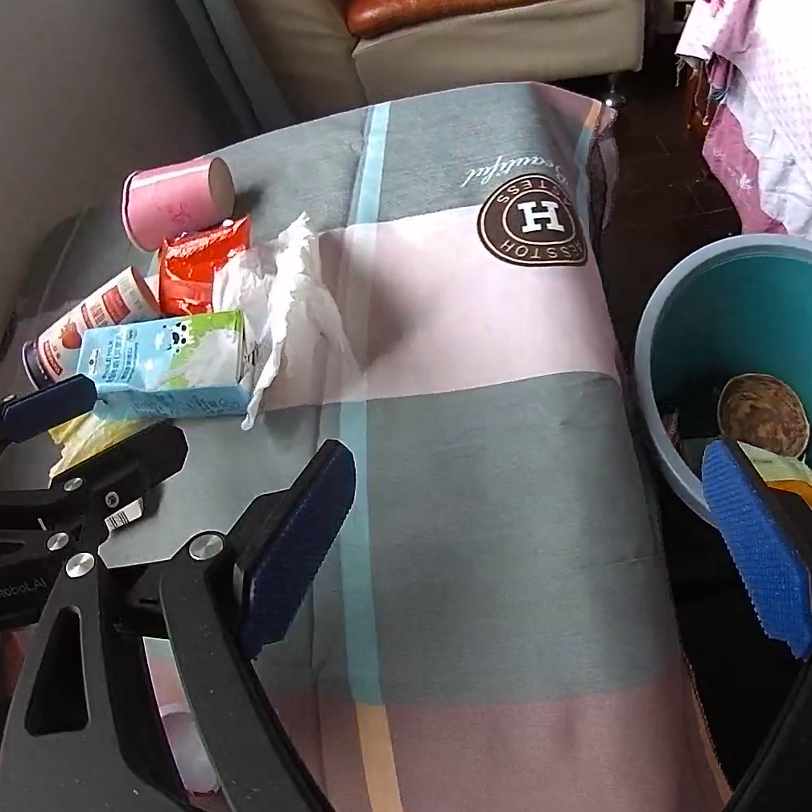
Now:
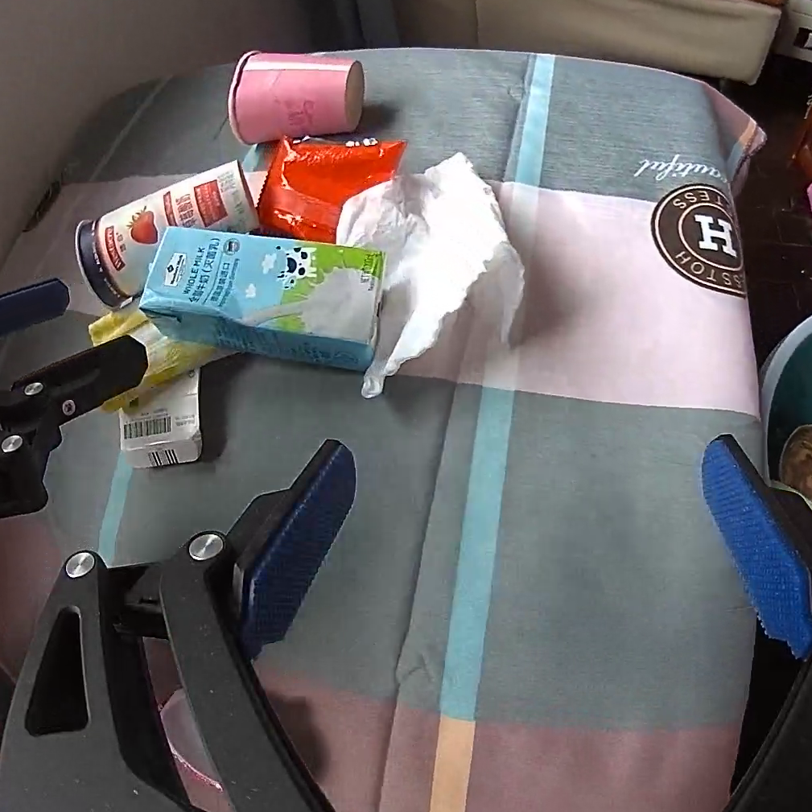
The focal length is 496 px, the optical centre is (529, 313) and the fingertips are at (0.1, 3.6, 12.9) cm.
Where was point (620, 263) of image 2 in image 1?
[451, 267]
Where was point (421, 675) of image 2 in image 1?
[330, 667]
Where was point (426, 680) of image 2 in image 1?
[336, 671]
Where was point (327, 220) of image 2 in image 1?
[204, 296]
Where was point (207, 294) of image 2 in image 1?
[118, 375]
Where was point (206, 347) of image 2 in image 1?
[132, 421]
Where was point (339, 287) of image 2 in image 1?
[211, 346]
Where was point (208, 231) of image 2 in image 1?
[114, 327]
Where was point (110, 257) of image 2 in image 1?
[51, 366]
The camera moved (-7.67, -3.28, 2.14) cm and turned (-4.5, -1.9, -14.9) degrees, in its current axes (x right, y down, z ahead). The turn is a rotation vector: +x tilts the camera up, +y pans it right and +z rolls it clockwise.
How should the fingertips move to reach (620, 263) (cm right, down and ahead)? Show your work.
In image 1: (451, 267)
Lens distortion: small
Without the rotation = (451, 267) rotated by (4.5, 1.9, 14.9) degrees = (486, 211)
Shift in x = 486 - 620 = -134 px
Pixels from centre = 486 - 529 = -43 px
Depth = (focal length × move right - pixels from centre × move ahead) / shift = (496 × (-7.67) - (-43) × 2.14) / (-134) = (-3804.32 - (-92.02)) / (-134) = -3712.3 / (-134) = 27.7 cm
Right of the camera = (x - centre x) × depth / focal length = (620 - 529) × 27.7 / 496 = 5.1 cm
Down from the camera = (y - centre y) × depth / focal length = (263 - 313) × 27.7 / 496 = -2.8 cm
Offset = (right, down, depth) - fingertips = (5.1, -2.8, 27.7) - (0.1, 3.6, 12.9) = (5.0, -6.4, 14.8) cm
Would closing now pinch that exact spot? no
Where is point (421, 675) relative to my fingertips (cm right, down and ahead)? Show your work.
In image 1: (330, 667)
Lens distortion: too large to triangulate
Estimated depth ≈ 16.8 cm
Right of the camera ≈ -4.7 cm
Down from the camera ≈ 15.6 cm
Offset = (right, down, depth) - fingertips = (-4.7, 15.6, 16.8) - (0.1, 3.6, 12.9) = (-4.8, 12.0, 3.9) cm
Would closing now pinch that exact spot? no
